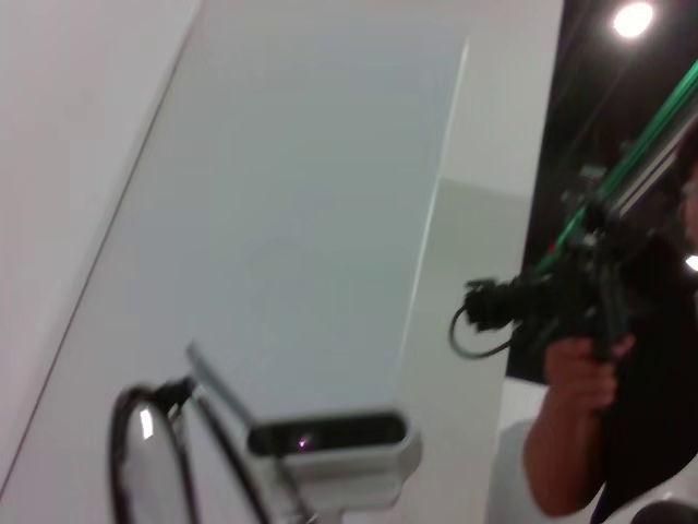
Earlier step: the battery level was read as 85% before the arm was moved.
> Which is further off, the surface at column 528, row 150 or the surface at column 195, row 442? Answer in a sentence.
The more distant is the surface at column 528, row 150.
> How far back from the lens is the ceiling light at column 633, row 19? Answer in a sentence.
The depth is 3.51 metres.
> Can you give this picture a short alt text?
A tilted, blurry view of a pale wall panel, with someone filming at the right edge.
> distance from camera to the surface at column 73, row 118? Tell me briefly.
0.70 metres, roughly.
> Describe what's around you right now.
My view is tilted and mostly filled by a pale, smooth panel. Near the bottom are a dark-rimmed loop that looks like part of a pair of glasses and a light-coloured device with a dark front. On the right, a person holds a black camera, with a dark ceiling, a bright round light and a green strip behind them.
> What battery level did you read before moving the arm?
85%
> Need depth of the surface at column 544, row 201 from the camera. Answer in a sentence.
Its depth is about 5.05 metres.
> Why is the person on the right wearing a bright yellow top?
The top is dark, not yellow.
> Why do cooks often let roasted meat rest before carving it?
Resting helps the meat hold on to its juices, so less runs out when it is cut.
